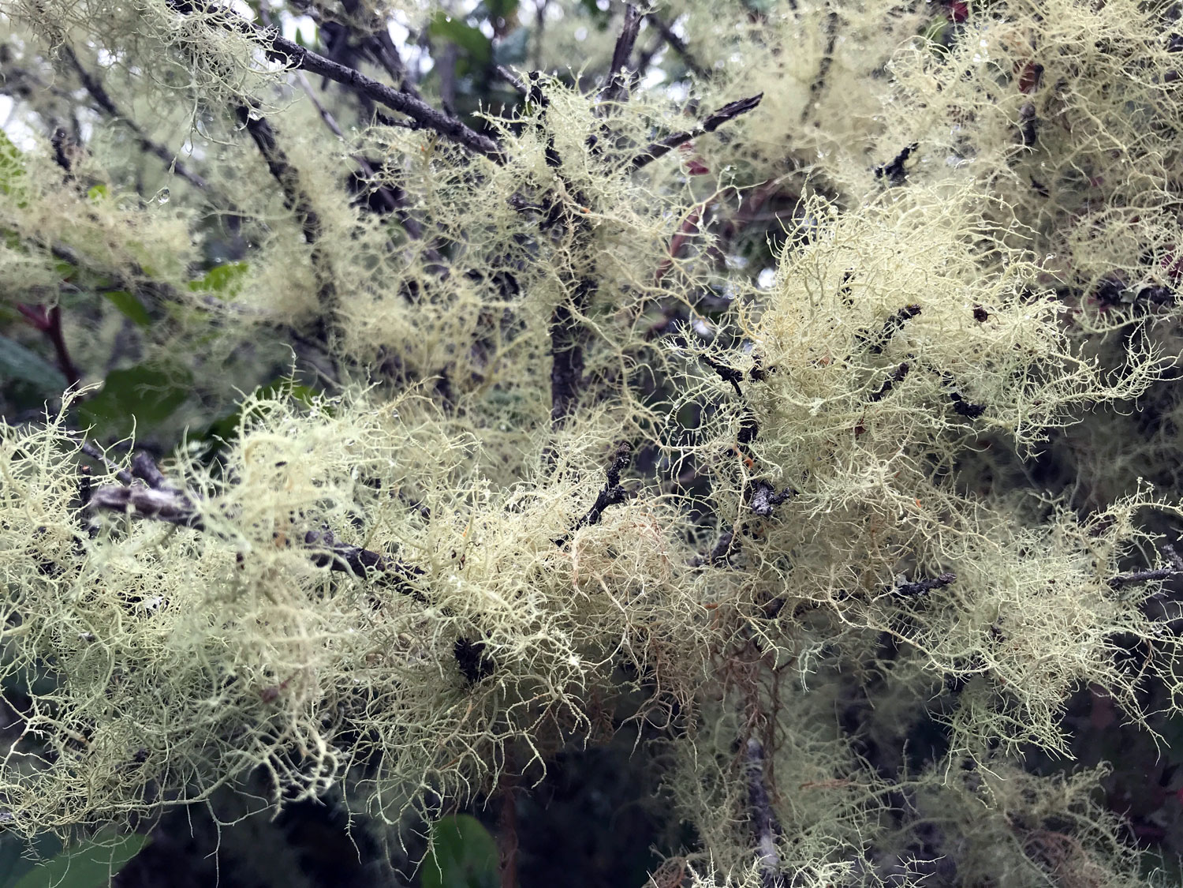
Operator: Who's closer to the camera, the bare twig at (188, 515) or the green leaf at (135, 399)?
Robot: The bare twig
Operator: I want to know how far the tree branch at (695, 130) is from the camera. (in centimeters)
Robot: 43 cm
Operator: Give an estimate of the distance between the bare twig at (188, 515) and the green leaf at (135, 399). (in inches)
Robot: 10 in
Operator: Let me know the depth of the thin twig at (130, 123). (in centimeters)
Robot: 52 cm
